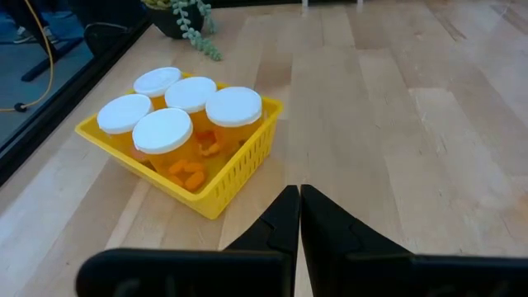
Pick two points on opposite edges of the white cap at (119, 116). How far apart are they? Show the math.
True span ≈ 4.4 cm
Endpoints: (105, 131), (142, 95)
Span in the image = √((142 − 105)² + (131 − 95)²) = 52 px
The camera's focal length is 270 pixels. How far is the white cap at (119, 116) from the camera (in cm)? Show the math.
Depth = focal length × true span / span in the image = 270 × 4.4 / 52 = 22.8 cm
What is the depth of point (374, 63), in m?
0.36
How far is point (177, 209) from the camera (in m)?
0.23
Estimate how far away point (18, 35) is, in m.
2.76
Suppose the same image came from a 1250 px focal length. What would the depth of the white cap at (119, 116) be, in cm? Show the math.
Depth = focal length × true span / span in the image = 1250 × 4.4 / 52 = 105.8 cm
